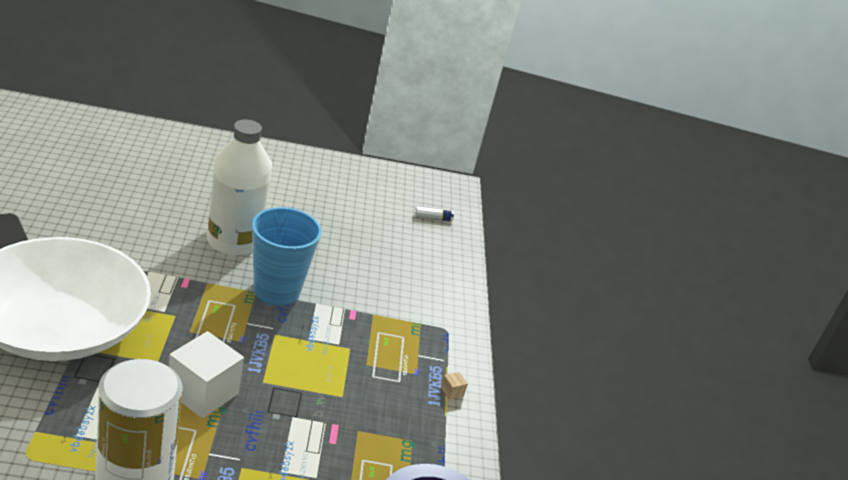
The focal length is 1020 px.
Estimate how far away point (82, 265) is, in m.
1.081
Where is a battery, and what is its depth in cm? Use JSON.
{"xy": [434, 214], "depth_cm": 132.2}
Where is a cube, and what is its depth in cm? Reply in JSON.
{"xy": [454, 385], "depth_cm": 105.6}
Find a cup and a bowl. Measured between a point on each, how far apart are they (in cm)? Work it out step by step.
Cup: pixel (280, 262), depth: about 108.2 cm
Bowl: pixel (67, 298), depth: about 106.1 cm
Gap in the image plane: about 22.3 cm
Depth gap = 108.2 - 106.1 = 2.1 cm
Total distance = sqrt(gap in the image plane^2 + depth gap^2) = sqrt(22.3^2 + 2.1^2) = 22.4 cm
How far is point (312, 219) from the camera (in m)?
1.120
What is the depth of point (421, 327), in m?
1.149
